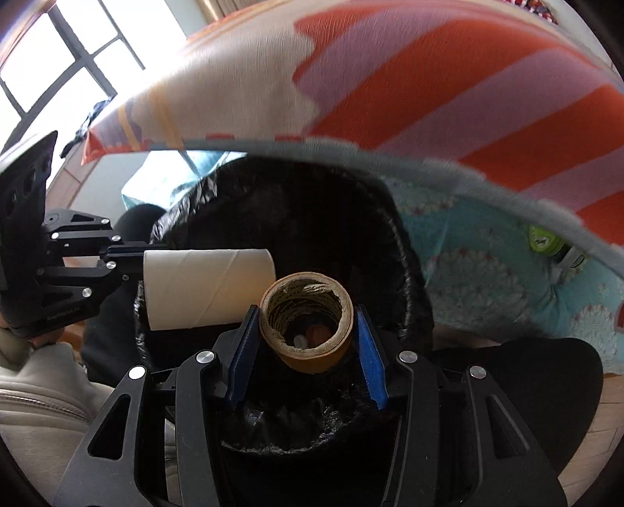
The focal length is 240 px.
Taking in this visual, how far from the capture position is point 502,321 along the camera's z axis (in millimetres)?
212

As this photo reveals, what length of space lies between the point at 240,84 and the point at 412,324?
5.31 inches

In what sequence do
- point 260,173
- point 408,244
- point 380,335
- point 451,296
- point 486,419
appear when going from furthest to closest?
point 451,296 → point 260,173 → point 408,244 → point 380,335 → point 486,419

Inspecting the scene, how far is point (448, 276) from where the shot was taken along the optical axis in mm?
240

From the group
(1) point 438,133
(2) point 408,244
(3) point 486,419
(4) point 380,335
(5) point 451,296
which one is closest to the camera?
(3) point 486,419

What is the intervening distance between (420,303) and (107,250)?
7.57 inches

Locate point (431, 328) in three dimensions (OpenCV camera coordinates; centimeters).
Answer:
(6.2, 3.7, 11.0)

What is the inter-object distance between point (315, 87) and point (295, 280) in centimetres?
9.2

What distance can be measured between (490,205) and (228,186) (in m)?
0.171

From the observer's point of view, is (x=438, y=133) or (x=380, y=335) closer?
(x=438, y=133)

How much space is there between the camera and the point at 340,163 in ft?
0.301

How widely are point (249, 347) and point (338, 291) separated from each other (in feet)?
0.174

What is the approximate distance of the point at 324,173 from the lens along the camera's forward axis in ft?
0.494

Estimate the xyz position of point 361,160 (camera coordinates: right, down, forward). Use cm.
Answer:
(1.9, -3.7, 8.6)

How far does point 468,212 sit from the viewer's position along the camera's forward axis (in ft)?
0.795

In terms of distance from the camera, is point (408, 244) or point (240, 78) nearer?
point (240, 78)

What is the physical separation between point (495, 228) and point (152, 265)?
0.333 meters

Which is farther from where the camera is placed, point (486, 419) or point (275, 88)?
point (275, 88)

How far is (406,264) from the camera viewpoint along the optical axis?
0.374ft

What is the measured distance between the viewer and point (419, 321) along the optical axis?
0.345 feet

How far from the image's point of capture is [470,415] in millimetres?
47

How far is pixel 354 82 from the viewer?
0.211ft

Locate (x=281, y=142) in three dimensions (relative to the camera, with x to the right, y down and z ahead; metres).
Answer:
(-0.014, -0.050, 0.097)
